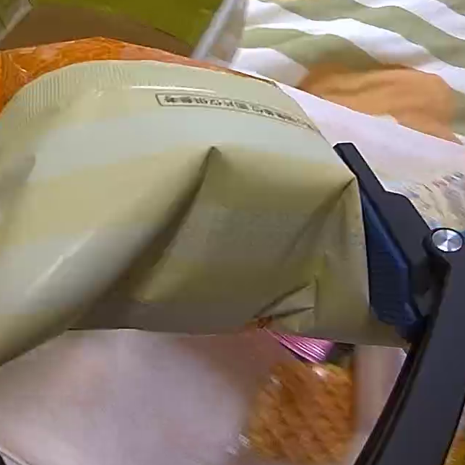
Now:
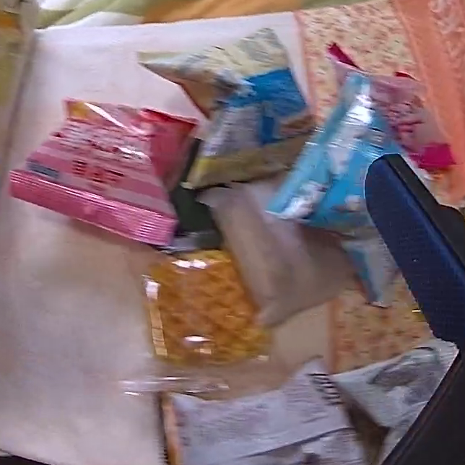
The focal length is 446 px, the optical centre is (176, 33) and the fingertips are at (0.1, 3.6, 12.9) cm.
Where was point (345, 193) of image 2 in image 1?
out of view
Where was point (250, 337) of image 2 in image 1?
[335, 450]
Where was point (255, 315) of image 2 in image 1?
[349, 435]
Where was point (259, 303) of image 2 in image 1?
[358, 427]
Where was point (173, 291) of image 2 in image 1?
[292, 395]
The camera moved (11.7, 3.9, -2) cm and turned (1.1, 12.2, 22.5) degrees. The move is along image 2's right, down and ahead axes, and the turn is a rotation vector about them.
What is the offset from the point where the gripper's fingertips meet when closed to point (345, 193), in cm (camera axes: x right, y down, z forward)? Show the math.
Same point in image 1: out of view, so can't triangulate
Estimated depth ≈ 23.0 cm
Right of the camera ≈ 9.7 cm
Down from the camera ≈ 9.1 cm
From the fingertips = (right, down, depth) − fingertips = (9.7, 9.1, 23.0) − (0.1, 3.6, 12.9) = (9.6, 5.5, 10.1) cm
If I closed now, would that point be between the fingertips? no
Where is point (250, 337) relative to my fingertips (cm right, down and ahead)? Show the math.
Same point in image 1: (335, 450)
Lens distortion: too large to triangulate
Estimated depth ≈ 22.6 cm
Right of the camera ≈ 4.6 cm
Down from the camera ≈ 18.8 cm
From the fingertips = (right, down, depth) − fingertips = (4.6, 18.8, 22.6) − (0.1, 3.6, 12.9) = (4.5, 15.2, 9.7) cm
If I closed now, would that point be between the fingertips? no
